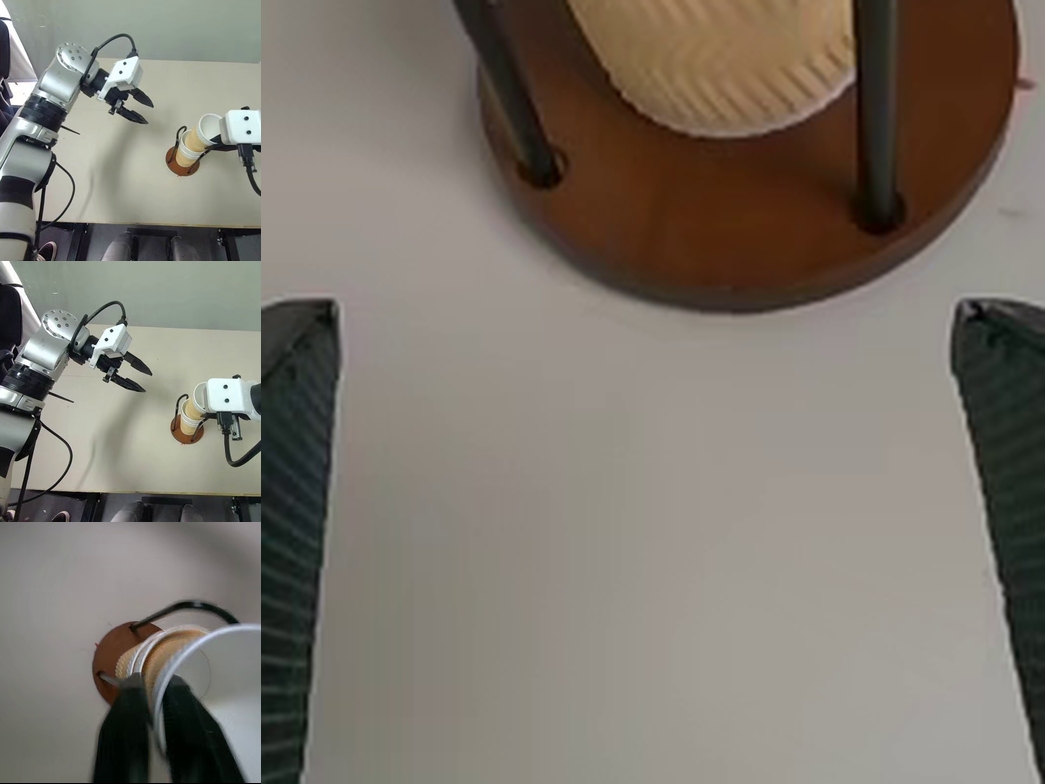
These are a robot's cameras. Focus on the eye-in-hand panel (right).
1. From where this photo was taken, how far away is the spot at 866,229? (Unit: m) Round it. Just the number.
0.28
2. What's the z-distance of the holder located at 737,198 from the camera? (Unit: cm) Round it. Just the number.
28
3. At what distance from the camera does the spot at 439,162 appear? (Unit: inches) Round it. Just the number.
12
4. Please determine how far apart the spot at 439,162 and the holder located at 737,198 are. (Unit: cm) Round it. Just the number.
6
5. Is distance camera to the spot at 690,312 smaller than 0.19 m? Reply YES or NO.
NO.
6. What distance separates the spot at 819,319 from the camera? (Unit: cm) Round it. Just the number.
28
